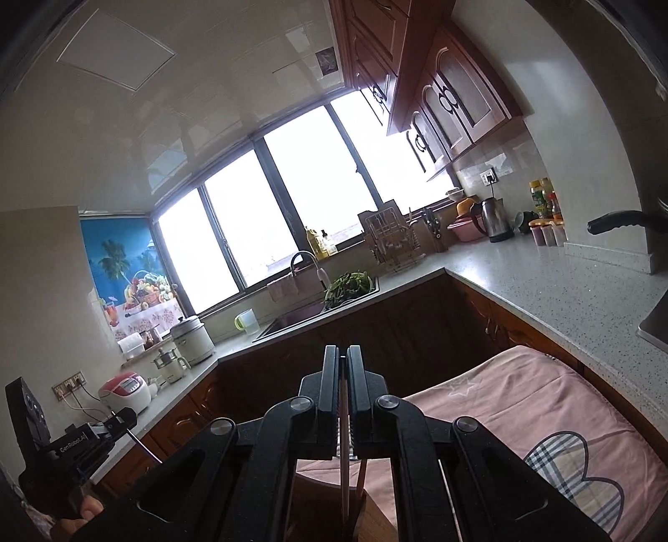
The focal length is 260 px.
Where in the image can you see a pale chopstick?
(345, 475)

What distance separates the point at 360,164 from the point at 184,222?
171.1 centimetres

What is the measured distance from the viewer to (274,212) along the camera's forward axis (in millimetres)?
2007

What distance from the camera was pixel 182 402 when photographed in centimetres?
104.6

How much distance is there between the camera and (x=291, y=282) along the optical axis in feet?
6.075

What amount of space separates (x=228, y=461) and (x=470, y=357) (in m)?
1.448

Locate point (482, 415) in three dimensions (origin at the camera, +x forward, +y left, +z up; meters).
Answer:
(0.352, -0.245, -0.222)

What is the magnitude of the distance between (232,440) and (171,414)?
4.325ft

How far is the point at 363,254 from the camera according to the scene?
5.734 ft

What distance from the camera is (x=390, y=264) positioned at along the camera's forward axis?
1604 mm

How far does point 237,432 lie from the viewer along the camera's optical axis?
0.219ft

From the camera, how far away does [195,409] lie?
1099mm

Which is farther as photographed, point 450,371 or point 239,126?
point 239,126

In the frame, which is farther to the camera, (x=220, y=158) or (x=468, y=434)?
(x=220, y=158)

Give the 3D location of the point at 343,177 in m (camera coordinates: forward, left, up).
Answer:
(1.891, -0.029, 0.847)

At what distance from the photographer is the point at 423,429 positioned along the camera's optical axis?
66 mm

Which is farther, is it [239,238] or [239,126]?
[239,238]

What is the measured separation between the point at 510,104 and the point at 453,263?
0.805 meters
